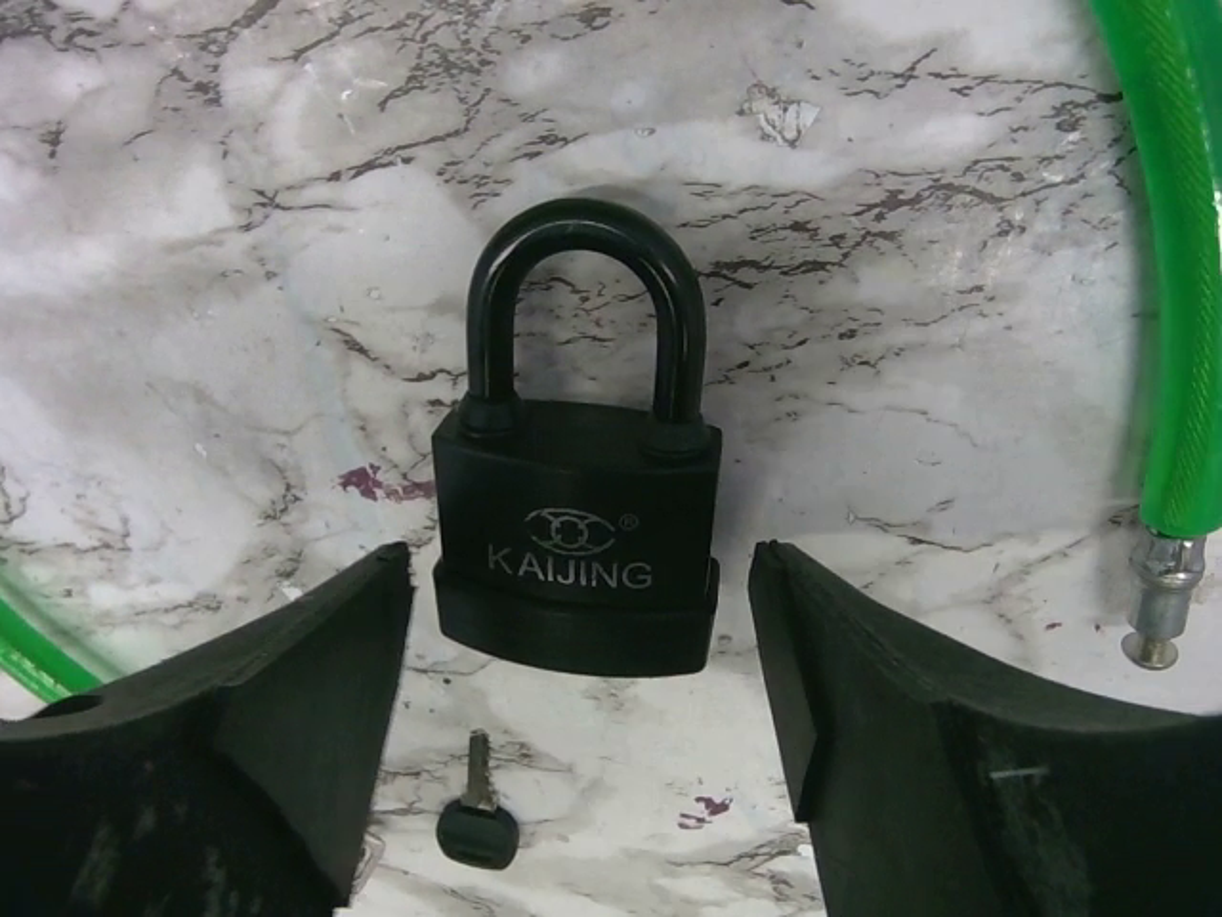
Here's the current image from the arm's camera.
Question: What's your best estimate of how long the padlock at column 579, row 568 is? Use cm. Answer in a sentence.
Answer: The actual length of the padlock at column 579, row 568 is close to 8.8 cm.

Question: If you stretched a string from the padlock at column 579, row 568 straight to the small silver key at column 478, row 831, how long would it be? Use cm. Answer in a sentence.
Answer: The actual distance between the padlock at column 579, row 568 and the small silver key at column 478, row 831 is close to 14.0 cm.

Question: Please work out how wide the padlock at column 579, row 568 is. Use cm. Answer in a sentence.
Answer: The padlock at column 579, row 568 is roughly 5.2 cm across.

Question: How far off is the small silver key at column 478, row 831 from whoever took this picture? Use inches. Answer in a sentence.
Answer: From the lens, the small silver key at column 478, row 831 is about 9.2 in away.

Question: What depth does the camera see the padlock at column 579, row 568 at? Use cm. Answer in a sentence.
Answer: The camera sees the padlock at column 579, row 568 at a depth of 13.8 cm.

